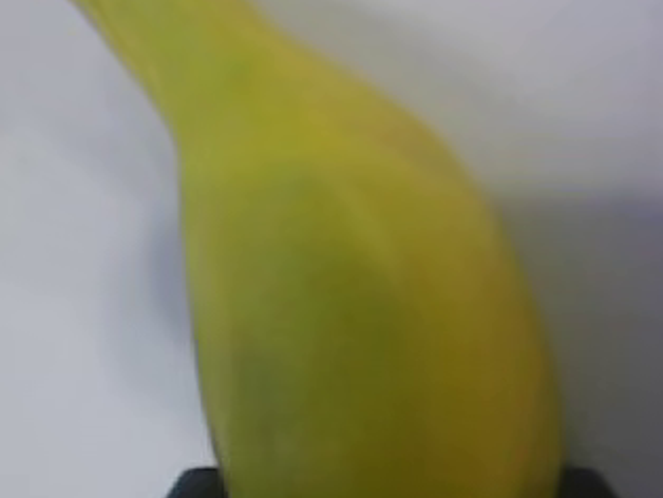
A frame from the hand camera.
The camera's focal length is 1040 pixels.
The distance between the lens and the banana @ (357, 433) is 89 mm.
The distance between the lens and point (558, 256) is 112 mm.
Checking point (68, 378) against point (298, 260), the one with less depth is point (298, 260).
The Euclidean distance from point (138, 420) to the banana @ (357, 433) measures 67 mm.
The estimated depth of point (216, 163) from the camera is 102 mm.
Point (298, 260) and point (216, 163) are 15 mm apart.
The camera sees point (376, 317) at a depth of 91 mm.
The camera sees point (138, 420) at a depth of 148 mm.
